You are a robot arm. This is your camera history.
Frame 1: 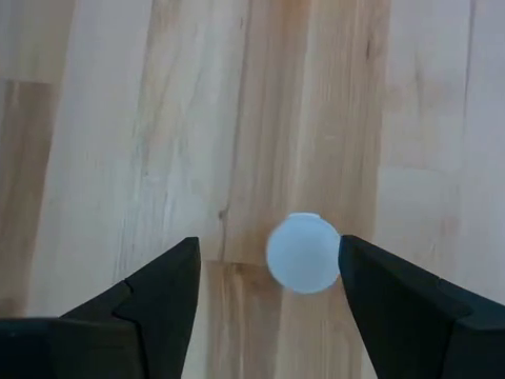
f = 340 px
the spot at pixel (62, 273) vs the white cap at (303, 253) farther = spot at pixel (62, 273)
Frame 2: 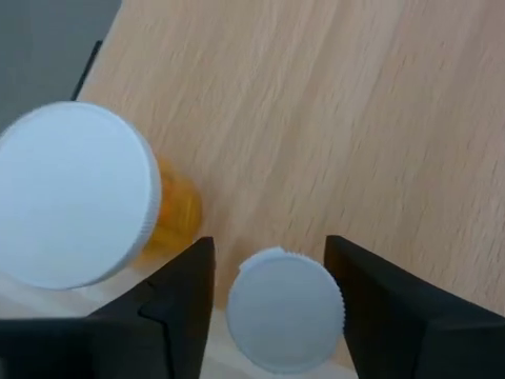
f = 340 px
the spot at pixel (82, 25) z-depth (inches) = 47.5
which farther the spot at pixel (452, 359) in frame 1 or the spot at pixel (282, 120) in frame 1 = spot at pixel (282, 120) in frame 1
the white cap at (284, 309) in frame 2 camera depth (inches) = 2.9
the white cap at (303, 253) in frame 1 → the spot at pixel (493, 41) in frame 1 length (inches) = 6.8
